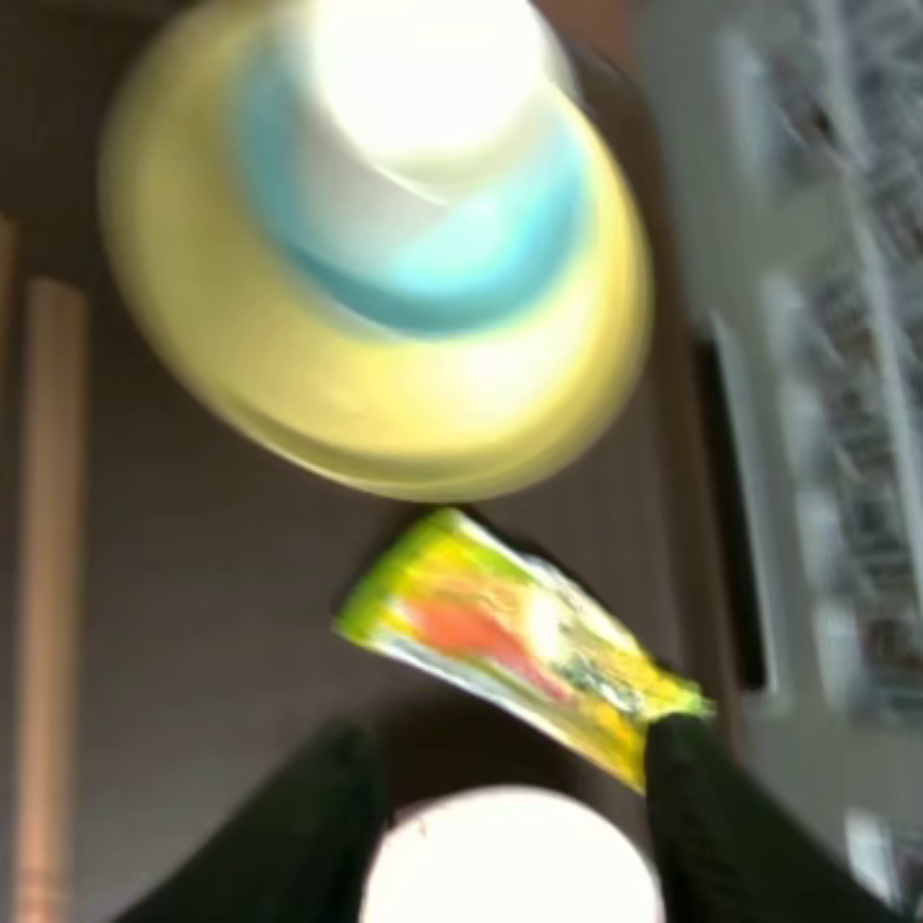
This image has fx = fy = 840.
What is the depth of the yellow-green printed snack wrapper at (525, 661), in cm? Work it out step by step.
Real span ≈ 5.1 cm
Opposite edges: (500, 706), (572, 582)
Apparent span = √((572 − 500)² + (706 − 582)²) = 143 px
Distance = focal length × real span / apparent span = 840 × 5.1 / 143 = 30.0 cm
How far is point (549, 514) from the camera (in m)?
0.313
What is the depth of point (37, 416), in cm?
24.4
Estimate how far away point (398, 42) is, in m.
0.223
